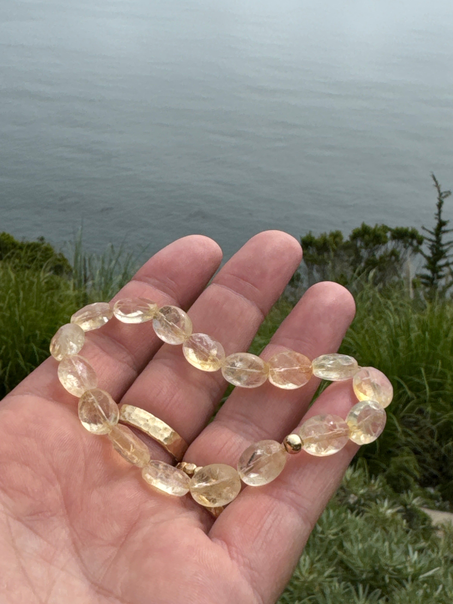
The depth of the spot at <151, 420> is 25.8cm.
From the viewpoint of this photo, the tumbled stone bead at <215, 485> is 24.4cm away.
Measured from the camera, the beaded bracelet at <236, 372> is 26.8cm away.
The estimated distance from the gold band ring at <154, 429> to the beaded bracelet at <236, 372> is 2.9cm.
